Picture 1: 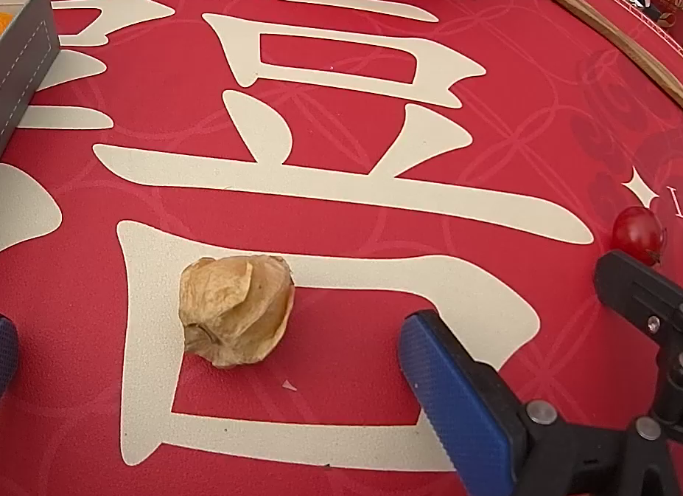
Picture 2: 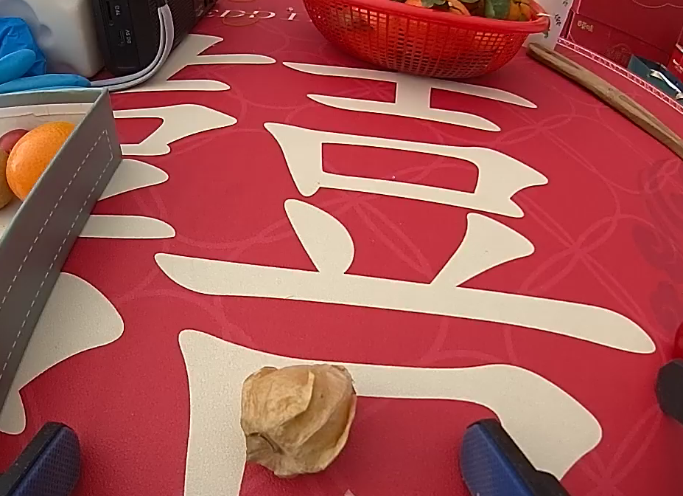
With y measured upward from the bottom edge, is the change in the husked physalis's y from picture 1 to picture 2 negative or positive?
Negative.
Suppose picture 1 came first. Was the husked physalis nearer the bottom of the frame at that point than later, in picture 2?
No.
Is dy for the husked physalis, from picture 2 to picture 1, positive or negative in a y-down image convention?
Negative.
